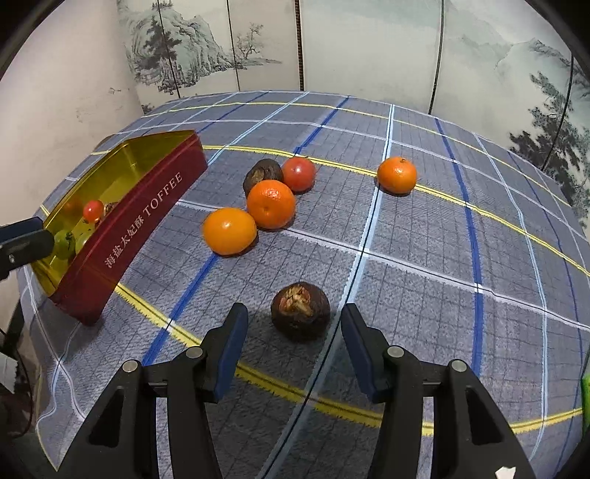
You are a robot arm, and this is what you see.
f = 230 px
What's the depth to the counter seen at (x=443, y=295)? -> 137 millimetres
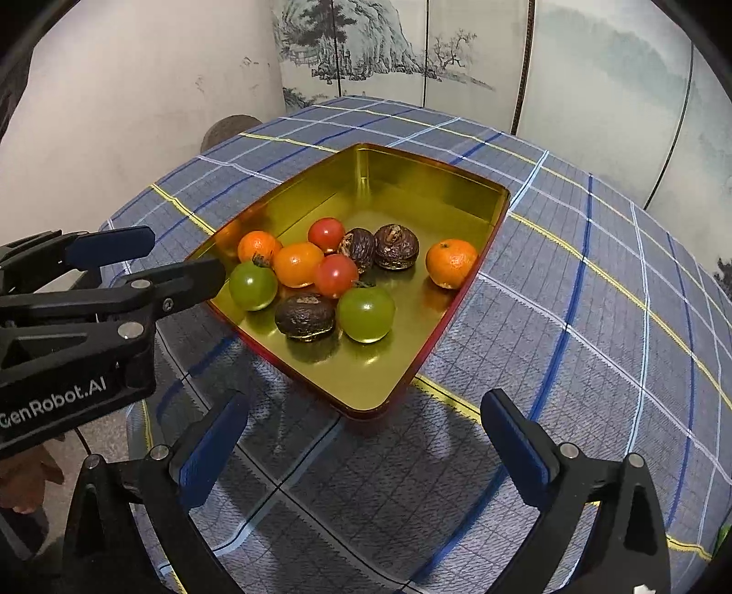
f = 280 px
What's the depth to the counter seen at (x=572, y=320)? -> 191 millimetres
